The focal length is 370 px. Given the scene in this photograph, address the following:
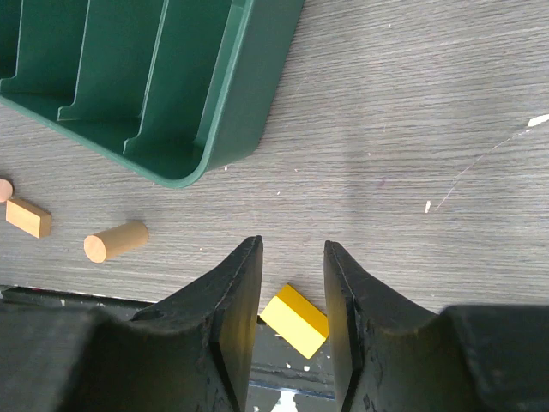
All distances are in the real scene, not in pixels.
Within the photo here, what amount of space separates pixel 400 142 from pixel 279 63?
10.0cm

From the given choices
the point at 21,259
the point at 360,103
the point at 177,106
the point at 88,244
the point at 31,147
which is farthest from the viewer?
the point at 21,259

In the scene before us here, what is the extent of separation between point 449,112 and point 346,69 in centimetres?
7.5

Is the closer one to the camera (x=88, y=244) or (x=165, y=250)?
(x=88, y=244)

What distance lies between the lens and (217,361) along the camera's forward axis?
0.073 m

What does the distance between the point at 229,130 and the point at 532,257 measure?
210 mm

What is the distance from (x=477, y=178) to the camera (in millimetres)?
233

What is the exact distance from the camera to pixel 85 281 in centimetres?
40.5

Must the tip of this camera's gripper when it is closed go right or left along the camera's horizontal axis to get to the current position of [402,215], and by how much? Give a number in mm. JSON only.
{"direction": "right", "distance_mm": 84}

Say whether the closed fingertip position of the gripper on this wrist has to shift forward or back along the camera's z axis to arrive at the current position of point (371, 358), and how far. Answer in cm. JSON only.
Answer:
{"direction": "back", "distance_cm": 9.4}

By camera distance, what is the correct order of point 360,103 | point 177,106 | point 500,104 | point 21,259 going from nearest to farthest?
point 500,104 < point 360,103 < point 177,106 < point 21,259

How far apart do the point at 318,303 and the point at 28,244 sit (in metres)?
0.340

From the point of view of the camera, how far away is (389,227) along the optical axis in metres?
0.263

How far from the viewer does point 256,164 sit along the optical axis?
0.296 m

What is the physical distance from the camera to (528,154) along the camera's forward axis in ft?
0.716

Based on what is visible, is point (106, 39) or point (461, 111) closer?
point (461, 111)

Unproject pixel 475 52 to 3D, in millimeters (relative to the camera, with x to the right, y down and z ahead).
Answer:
(124, -94, 220)

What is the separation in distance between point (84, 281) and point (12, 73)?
0.209 meters

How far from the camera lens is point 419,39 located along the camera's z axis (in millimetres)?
231

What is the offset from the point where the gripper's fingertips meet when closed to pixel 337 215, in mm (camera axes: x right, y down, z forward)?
(41, -10, 128)

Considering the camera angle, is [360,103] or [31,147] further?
[31,147]

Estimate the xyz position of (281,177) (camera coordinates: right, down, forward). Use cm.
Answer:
(0.6, -2.2, 28.9)

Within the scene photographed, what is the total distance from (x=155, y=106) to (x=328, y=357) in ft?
0.769

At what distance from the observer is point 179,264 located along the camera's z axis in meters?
0.348

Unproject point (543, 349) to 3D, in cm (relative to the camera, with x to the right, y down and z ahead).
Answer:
(2.3, 1.2, 3.0)

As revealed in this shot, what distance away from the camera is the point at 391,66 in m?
0.241

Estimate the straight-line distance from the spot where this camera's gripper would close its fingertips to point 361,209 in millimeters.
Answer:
133
